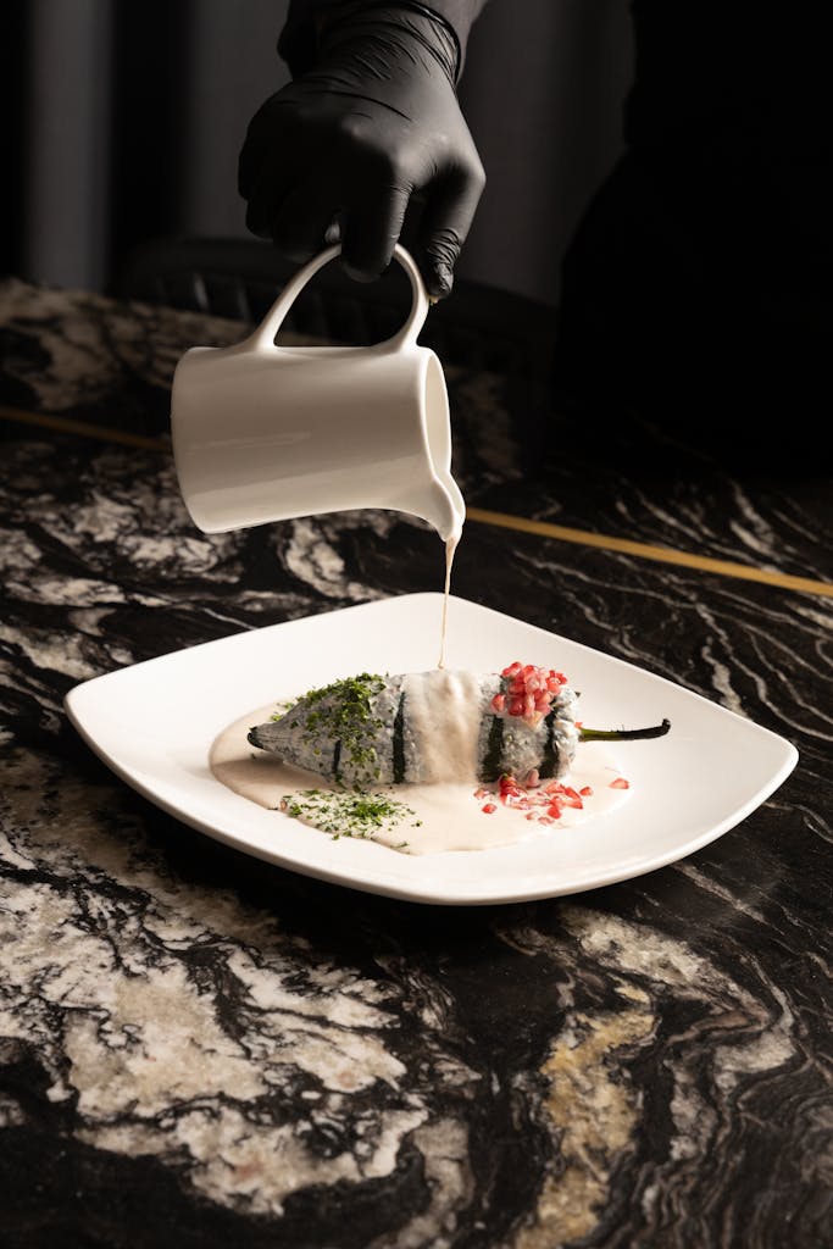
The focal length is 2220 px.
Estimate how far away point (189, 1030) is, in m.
0.775
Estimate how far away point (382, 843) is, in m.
0.880
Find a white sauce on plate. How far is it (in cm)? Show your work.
Pixel: (427, 800)
Edges: (214, 771), (626, 800)
Span in pixels = √((626 − 214)² + (800 − 771)²) = 413 px
Actual span ≈ 17.1 cm
Distance from the camera = focal length × actual span ÷ span in pixels = 2220 × 17.1 ÷ 413 = 91.9 cm
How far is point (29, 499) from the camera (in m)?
1.251
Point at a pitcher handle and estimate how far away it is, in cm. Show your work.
Pixel: (312, 268)
Edges: (268, 310), (427, 297)
Span in pixels = √((427 − 268)² + (310 − 297)²) = 160 px
Actual span ≈ 6.6 cm
Distance from the camera = focal length × actual span ÷ span in pixels = 2220 × 6.6 ÷ 160 = 91.6 cm
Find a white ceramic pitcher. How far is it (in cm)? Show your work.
Pixel: (314, 423)
Edges: (171, 431), (449, 418)
Span in pixels = √((449 − 171)² + (431 − 418)²) = 278 px
Actual span ≈ 11.6 cm
Distance from the camera = focal length × actual span ÷ span in pixels = 2220 × 11.6 ÷ 278 = 92.6 cm
